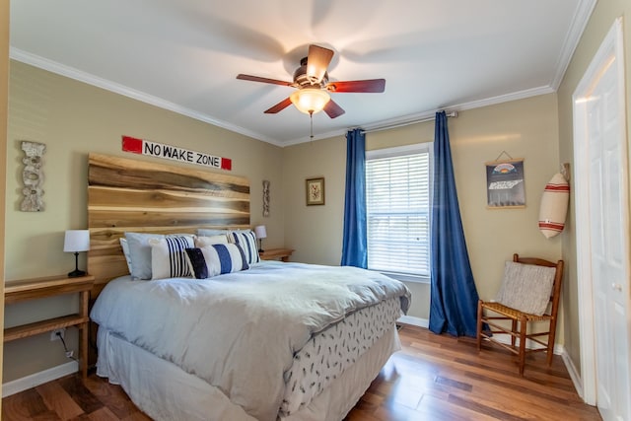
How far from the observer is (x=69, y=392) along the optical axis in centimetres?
219

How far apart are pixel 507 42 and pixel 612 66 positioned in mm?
735

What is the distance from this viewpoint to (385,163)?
12.6 ft

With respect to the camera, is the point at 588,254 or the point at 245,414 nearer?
the point at 245,414

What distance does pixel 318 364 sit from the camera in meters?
1.58

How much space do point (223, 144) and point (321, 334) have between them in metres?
2.95

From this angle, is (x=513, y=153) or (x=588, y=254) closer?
(x=588, y=254)

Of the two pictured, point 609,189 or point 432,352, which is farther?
point 432,352

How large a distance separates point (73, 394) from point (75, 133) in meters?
2.09

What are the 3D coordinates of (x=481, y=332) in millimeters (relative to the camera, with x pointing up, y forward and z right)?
(-1216, 2883, 1652)

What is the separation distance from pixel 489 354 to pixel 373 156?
100.0 inches

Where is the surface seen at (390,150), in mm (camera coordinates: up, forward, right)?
(779, 3754, 977)

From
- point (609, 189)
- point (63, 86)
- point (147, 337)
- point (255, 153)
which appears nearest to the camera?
point (609, 189)

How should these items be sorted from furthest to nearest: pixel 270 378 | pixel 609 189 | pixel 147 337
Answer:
pixel 147 337
pixel 609 189
pixel 270 378

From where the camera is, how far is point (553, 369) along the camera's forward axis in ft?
8.16

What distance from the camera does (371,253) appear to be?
393 centimetres

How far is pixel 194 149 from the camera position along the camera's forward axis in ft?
11.3

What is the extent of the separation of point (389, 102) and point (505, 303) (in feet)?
7.71

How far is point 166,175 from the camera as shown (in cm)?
311

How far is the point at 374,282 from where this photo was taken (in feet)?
7.50

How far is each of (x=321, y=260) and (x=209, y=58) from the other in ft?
9.64

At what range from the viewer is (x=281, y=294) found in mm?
1828

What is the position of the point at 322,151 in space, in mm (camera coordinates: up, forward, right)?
(883, 4328, 110)
